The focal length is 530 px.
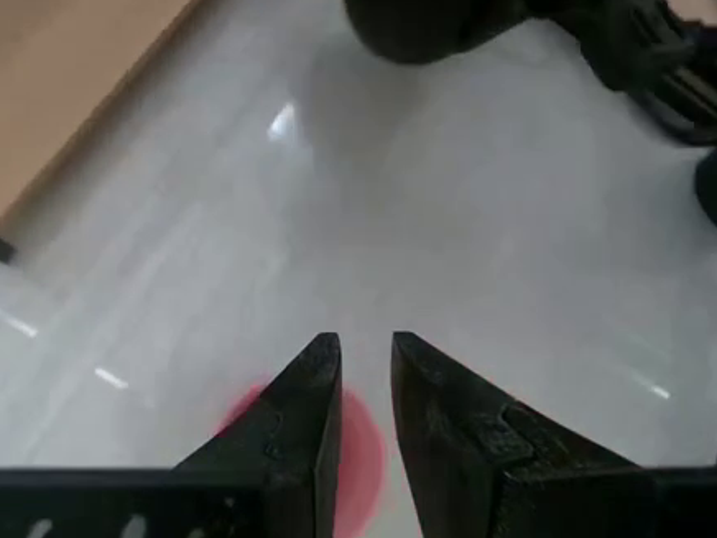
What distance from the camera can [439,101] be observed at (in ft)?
1.430

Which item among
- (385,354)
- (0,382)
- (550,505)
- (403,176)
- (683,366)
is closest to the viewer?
(550,505)

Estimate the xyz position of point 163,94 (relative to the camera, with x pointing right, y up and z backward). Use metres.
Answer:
(-0.138, 0.123, -0.363)

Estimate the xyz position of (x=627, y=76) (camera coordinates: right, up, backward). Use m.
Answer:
(0.124, 0.089, -0.255)

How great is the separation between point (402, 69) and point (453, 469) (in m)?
0.405

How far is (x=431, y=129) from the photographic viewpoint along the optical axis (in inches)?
16.88

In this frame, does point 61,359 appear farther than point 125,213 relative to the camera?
No

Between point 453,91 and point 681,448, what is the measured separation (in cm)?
34.1

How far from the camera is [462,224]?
42.1 centimetres

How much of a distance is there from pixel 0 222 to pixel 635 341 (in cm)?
46.4

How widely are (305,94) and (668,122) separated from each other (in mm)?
346

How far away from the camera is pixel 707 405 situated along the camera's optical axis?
461mm

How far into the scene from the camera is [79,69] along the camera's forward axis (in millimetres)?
301

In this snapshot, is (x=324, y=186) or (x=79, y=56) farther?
(x=324, y=186)

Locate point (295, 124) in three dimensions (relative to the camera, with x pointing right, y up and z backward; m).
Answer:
(-0.048, 0.107, -0.391)

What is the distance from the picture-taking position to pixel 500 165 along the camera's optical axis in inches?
17.43

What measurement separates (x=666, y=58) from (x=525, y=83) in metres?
0.215

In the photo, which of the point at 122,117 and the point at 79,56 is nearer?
the point at 79,56

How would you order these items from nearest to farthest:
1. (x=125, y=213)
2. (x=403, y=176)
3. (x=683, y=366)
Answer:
(x=125, y=213)
(x=403, y=176)
(x=683, y=366)

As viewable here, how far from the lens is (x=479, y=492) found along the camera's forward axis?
0.064 metres

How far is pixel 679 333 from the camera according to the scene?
46.7cm

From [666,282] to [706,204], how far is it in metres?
0.089

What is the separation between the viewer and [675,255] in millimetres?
482
